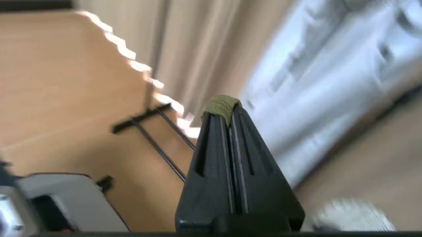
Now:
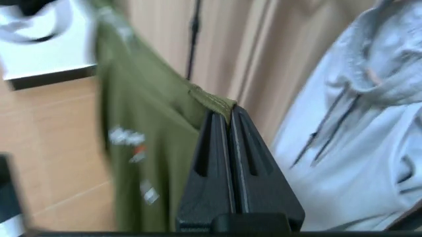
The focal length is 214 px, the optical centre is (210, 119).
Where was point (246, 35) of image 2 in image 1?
out of view
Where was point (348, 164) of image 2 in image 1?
[332, 70]
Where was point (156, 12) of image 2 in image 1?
out of view
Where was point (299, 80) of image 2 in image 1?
[280, 20]
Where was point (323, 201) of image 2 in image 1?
[305, 108]
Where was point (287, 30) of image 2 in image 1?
out of view
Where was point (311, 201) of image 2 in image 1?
[292, 113]
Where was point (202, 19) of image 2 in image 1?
out of view
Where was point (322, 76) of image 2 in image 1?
[306, 9]
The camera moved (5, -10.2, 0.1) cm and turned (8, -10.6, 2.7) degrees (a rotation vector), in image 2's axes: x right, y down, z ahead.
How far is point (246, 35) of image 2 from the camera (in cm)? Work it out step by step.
In image 1: out of view, so can't triangulate
Estimated depth ≈ 64.4 cm
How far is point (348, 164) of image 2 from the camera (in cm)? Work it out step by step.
In image 1: (332, 70)
Lens distortion: small
With the camera's turn undone = (332, 70) rotated by (-8, 10.6, -2.7) degrees = (385, 89)
Parallax in y = 89 − 164 = -75 px
Pixels from centre = 89 − 119 = -30 px
Depth = (focal length × move down − pixels from centre × move ahead) / parallax = (214 × (-10.2) − (-30) × 0.1) / (-75) = (-2182.8 − (-3)) / (-75) = -2179.8 / (-75) = 29.1 cm
